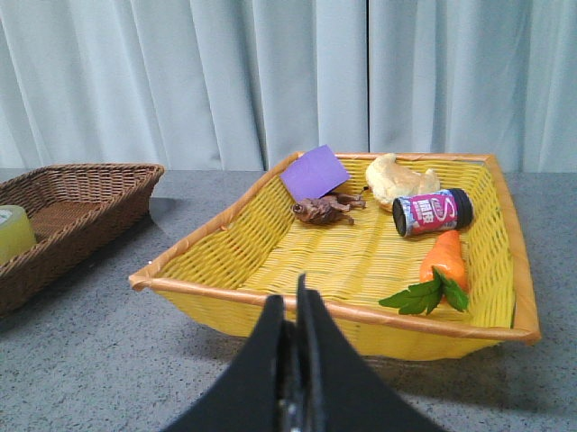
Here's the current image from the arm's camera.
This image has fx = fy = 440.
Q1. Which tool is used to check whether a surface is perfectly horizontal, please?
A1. A spirit level

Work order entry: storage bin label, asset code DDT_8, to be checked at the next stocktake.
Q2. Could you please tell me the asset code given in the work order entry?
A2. The asset code is DDT_8.

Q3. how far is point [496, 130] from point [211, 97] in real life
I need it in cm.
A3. Just about 47.6 cm.

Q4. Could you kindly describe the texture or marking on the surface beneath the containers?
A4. The grey surface has a fine, speckled texture.

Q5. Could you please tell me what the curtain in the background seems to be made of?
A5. It seems to be made of a pale fabric that hangs in folds.

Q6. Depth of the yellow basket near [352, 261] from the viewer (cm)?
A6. Approximately 49.0 cm.

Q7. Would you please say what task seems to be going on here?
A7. The gripper seems to be positioned to pick up or sort items between the containers, though it isn't holding anything clearly visible.

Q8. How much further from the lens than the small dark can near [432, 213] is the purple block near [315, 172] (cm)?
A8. Something like 8.1 cm.

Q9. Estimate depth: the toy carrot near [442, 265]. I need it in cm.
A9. Close to 38.5 cm.

